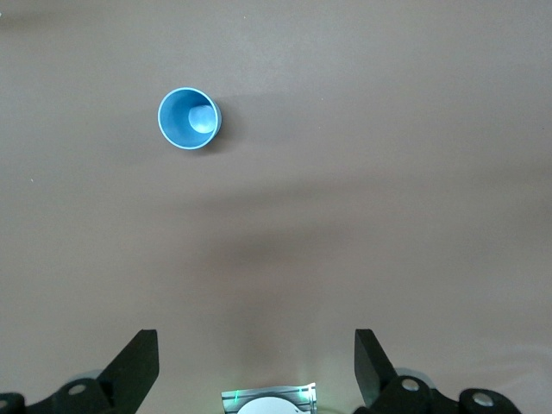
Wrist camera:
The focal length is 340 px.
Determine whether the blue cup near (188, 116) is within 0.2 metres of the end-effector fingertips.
No.
